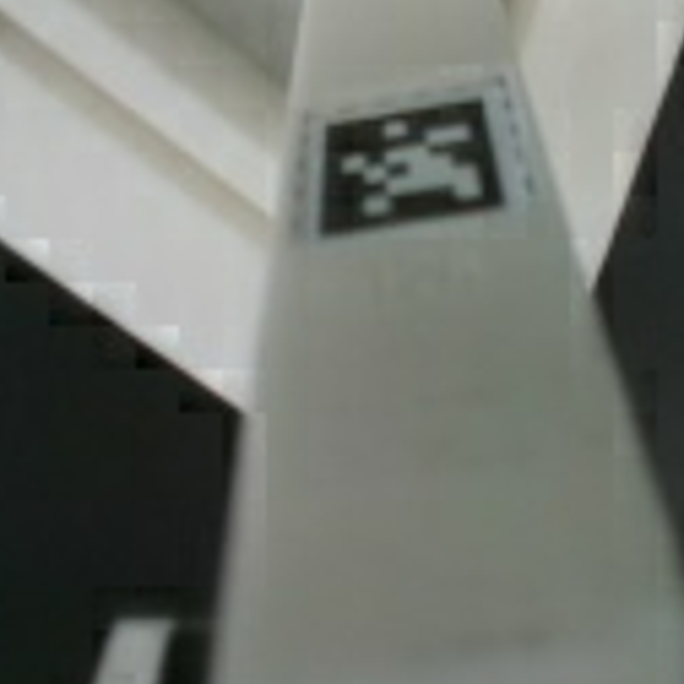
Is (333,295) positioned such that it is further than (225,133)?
No

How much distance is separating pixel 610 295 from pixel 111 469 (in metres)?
0.124

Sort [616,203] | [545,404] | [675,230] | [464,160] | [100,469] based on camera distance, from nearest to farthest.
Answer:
1. [545,404]
2. [464,160]
3. [616,203]
4. [675,230]
5. [100,469]

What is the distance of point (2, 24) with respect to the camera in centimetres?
16.6

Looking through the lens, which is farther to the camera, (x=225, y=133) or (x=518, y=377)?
(x=225, y=133)

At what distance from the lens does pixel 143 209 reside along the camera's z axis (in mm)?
172

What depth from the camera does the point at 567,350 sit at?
0.072 m

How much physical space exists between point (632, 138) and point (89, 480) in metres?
0.138

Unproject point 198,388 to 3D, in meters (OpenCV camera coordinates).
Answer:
(-0.035, 0.006, 0.212)

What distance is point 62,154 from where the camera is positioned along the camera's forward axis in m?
0.170

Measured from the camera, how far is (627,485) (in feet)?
0.201

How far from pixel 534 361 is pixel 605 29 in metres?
0.099

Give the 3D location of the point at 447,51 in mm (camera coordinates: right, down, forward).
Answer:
(15, -23, 119)

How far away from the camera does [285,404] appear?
0.243 ft

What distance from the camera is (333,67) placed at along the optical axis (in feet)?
0.396

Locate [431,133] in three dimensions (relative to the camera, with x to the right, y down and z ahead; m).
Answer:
(0.011, -0.014, 0.103)

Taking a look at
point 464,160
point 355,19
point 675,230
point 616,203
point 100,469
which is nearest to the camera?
point 464,160

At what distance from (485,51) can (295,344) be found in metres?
0.051

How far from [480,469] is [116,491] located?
169 mm

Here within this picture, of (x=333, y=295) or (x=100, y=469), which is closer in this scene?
(x=333, y=295)

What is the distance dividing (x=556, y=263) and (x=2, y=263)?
15.8 cm

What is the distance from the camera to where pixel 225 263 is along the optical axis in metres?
0.174

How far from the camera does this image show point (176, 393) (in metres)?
0.212
